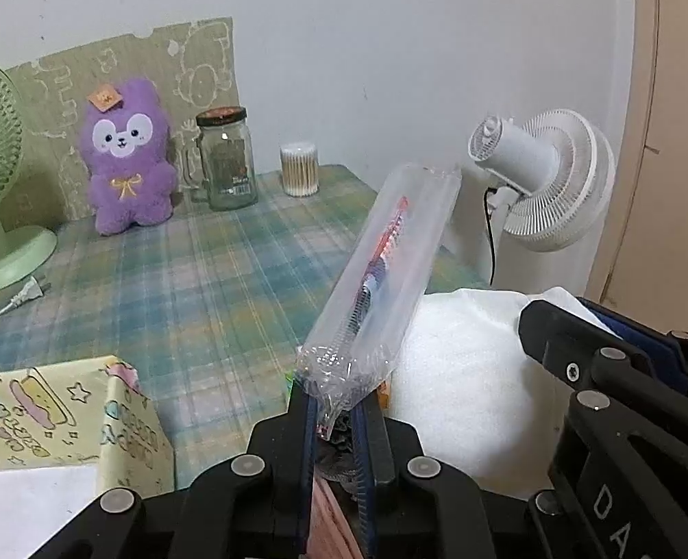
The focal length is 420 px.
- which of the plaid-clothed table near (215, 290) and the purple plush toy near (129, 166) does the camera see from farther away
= purple plush toy
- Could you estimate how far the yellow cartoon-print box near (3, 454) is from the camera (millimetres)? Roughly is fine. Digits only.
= 207
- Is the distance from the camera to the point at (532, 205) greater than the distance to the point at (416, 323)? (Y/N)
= Y
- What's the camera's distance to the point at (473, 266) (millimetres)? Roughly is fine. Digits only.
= 1039
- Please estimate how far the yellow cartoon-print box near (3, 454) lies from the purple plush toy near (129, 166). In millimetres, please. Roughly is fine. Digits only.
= 428
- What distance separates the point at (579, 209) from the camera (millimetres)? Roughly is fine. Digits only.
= 644
